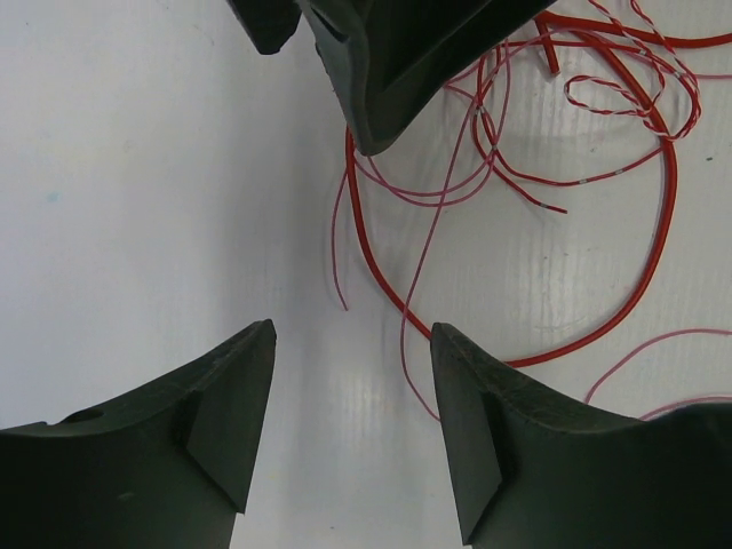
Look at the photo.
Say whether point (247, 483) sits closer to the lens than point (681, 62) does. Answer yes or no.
yes

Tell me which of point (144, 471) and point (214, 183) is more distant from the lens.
point (214, 183)

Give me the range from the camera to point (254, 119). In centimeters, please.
19.1

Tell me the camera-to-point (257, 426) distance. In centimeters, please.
12.6

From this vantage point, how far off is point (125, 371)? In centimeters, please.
21.1

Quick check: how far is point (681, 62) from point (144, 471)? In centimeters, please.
22.0

